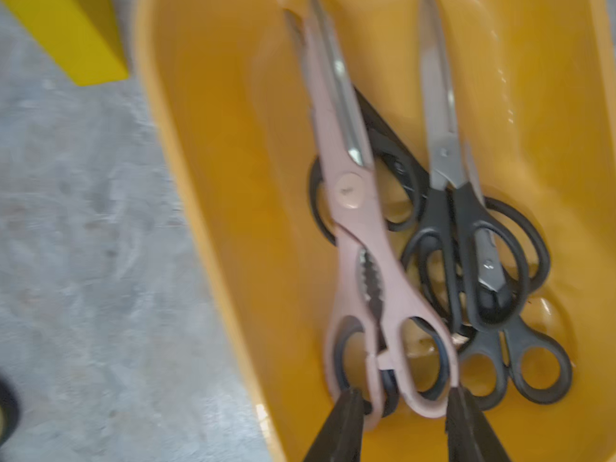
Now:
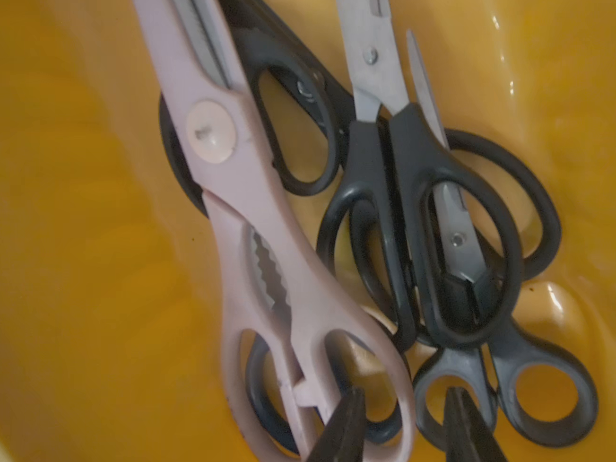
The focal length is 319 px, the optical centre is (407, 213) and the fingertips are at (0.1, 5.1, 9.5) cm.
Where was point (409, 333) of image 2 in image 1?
[457, 322]
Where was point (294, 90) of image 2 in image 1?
[392, 166]
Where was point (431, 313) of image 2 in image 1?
[472, 310]
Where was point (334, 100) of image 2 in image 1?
[420, 174]
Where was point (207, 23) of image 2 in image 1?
[360, 131]
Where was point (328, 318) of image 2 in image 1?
[410, 310]
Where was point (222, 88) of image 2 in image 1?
[361, 166]
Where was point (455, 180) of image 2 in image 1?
[490, 228]
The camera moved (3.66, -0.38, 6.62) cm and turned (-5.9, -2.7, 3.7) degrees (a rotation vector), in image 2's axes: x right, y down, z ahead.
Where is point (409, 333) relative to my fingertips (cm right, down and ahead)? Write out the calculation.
In image 1: (457, 322)
Lens distortion: small
Without the rotation = (457, 322) rotated by (5.9, 2.7, -3.7) degrees = (477, 283)
Parallax in x = 477 - 409 = 68 px
Pixels from centre = 477 - 407 = 70 px
Depth = (focal length · move right - pixels from centre · move ahead) / parallax = (319 · 3.66 - 70 · 6.62) / 68 = (1167.54 - 463.4) / 68 = 704.14 / 68 = 10.4 cm
Right of the camera ≈ 0.1 cm
Down from the camera ≈ 3.6 cm
From the fingertips = (right, down, depth) - fingertips = (0.1, 3.6, 10.4) - (0.1, 5.1, 9.5) = (0.0, -1.5, 0.9) cm
Between the fingers? maybe
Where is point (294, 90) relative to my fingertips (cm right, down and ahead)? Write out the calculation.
In image 1: (392, 166)
Lens distortion: small
Without the rotation = (392, 166) rotated by (5.9, 2.7, -3.7) degrees = (403, 133)
Parallax in x = 403 - 294 = 109 px
Pixels from centre = 403 - 407 = -4 px
Depth = (focal length · move right - pixels from centre · move ahead) / parallax = (319 · 3.66 - (-4) · 6.62) / 109 = (1167.54 - (-26.48)) / 109 = 1194.02 / 109 = 11.0 cm
Right of the camera ≈ -3.9 cm
Down from the camera ≈ -4.0 cm
From the fingertips = (right, down, depth) - fingertips = (-3.9, -4.0, 11.0) - (0.1, 5.1, 9.5) = (-4.0, -9.1, 1.5) cm
Between the fingers? no
